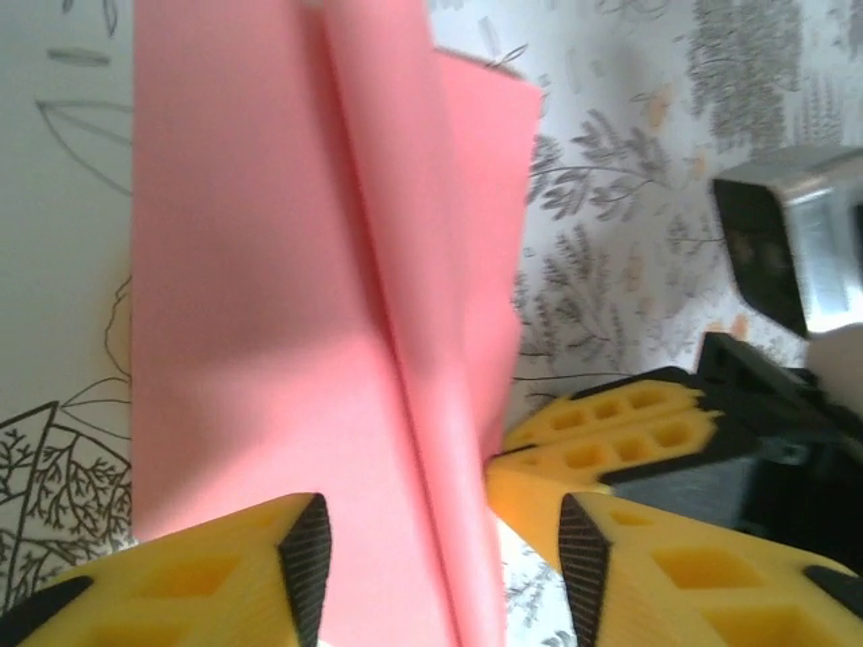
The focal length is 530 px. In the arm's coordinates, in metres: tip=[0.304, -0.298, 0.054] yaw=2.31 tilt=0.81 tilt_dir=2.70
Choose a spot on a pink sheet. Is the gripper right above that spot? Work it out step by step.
Pink sheet: at (313, 310)
Spot straight below the gripper: (327, 454)
Gap right in the picture ~ -0.002 m
Gap up in the picture ~ 0.034 m
Picture right, in the arm's axes = (cos(yaw), sin(yaw)) = (cos(2.31), sin(2.31)) = (-0.674, 0.739)
Picture up, in the arm's axes = (-sin(yaw), cos(yaw)) = (-0.739, -0.674)
Move = gap right * picture right + gap up * picture up = -0.002 * (-0.674, 0.739) + 0.034 * (-0.739, -0.674) = (-0.024, -0.024) m
Target = tip + move = (0.304, -0.298) + (-0.024, -0.024) = (0.280, -0.322) m
Distance to move = sqrt((-0.024)**2 + (-0.024)**2) = 0.034 m
Lined up (within 0.02 m)? 0.034 >= 0.02, so no
